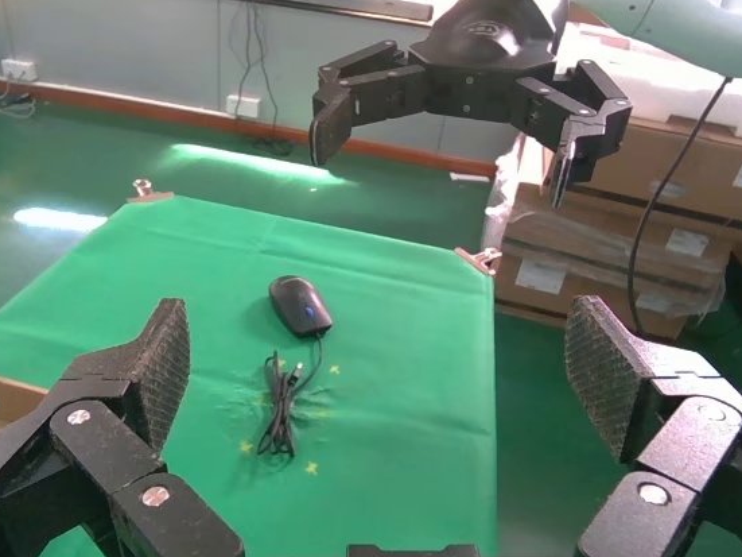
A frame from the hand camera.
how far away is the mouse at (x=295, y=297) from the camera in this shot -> around 73.4 centimeters
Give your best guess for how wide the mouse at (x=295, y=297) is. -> around 5.7 centimeters
